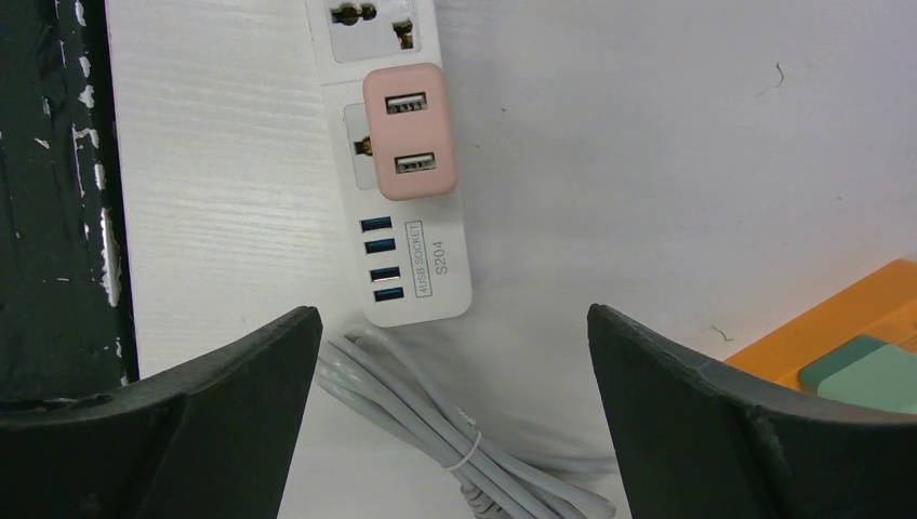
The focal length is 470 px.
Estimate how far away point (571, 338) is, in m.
0.25
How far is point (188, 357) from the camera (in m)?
0.23
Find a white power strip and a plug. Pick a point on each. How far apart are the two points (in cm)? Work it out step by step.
White power strip: at (373, 35), depth: about 17.7 cm
Plug: at (406, 96), depth: about 14.1 cm
Offset across the image: about 4.0 cm
Depth offset = 17.7 - 14.1 = 3.6 cm
Straight-line distance = sqrt(offset across the image^2 + depth offset^2) = sqrt(4.0^2 + 3.6^2) = 5.4 cm
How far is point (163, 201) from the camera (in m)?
0.21
